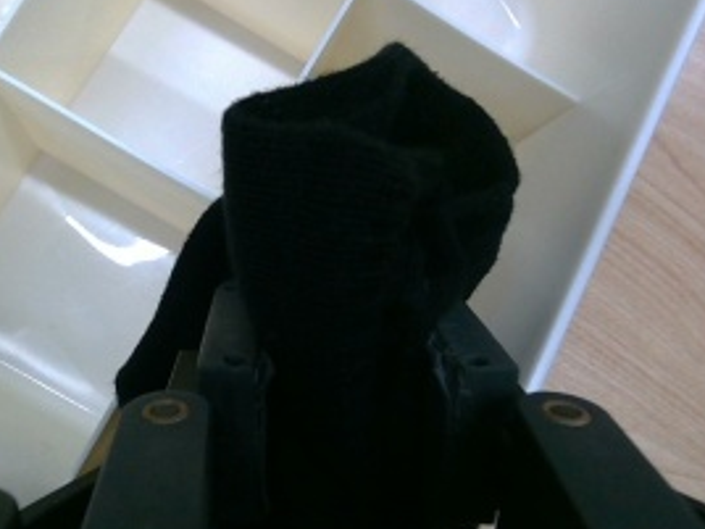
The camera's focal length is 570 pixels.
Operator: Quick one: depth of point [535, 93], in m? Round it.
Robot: 0.14 m
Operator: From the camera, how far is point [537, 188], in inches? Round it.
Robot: 5 in
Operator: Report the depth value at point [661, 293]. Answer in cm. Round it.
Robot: 20 cm
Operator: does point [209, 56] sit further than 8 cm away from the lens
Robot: Yes
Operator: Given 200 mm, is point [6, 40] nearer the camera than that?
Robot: Yes
